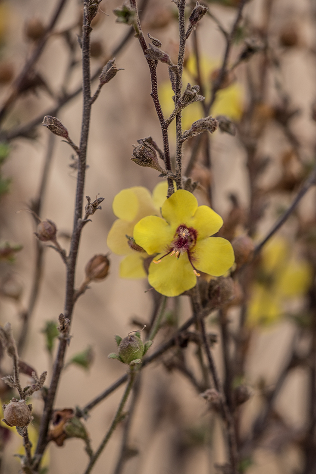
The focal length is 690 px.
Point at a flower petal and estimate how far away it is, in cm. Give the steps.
Location: (171, 275)
Edges: (148, 275), (196, 276)
Size in the image = √((196 - 148)² + (276 - 275)²) = 48 px
Actual size ≈ 1.3 cm
Depth = focal length · actual size / size in the image = 690 · 1.3 / 48 = 18.7 cm
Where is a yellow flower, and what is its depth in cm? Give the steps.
Location: (183, 244)
Edges: (181, 189), (183, 291)
Size in the image = √((183 - 181)² + (291 - 189)²) = 102 px
Actual size ≈ 2.8 cm
Depth = focal length · actual size / size in the image = 690 · 2.8 / 102 = 18.9 cm
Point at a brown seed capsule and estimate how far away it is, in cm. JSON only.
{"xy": [242, 249], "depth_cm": 20.9}
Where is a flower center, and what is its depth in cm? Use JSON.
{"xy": [183, 244], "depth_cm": 19.3}
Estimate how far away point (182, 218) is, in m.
0.189
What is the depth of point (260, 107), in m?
0.307
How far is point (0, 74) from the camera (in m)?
0.300
